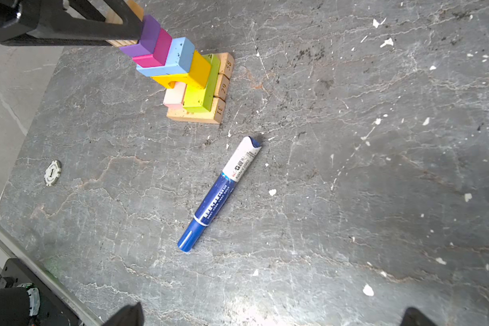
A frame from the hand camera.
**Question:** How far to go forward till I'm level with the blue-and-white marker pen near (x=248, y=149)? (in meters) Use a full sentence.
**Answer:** The forward distance from the fingertips along the approach axis to the blue-and-white marker pen near (x=248, y=149) is 0.18 meters.

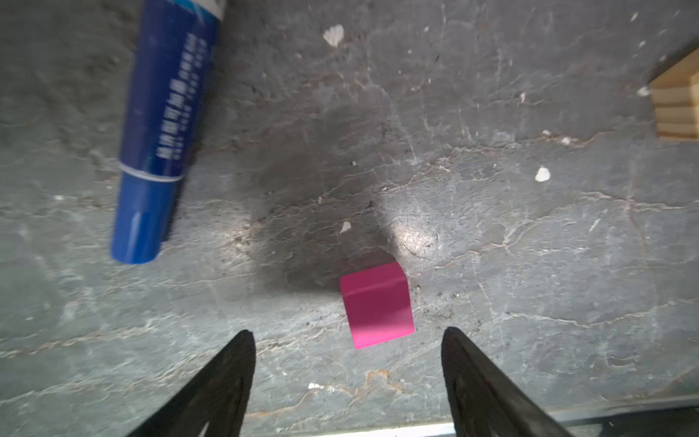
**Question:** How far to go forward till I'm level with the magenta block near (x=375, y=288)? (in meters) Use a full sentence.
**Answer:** The forward distance from the fingertips along the approach axis to the magenta block near (x=375, y=288) is 0.02 meters.

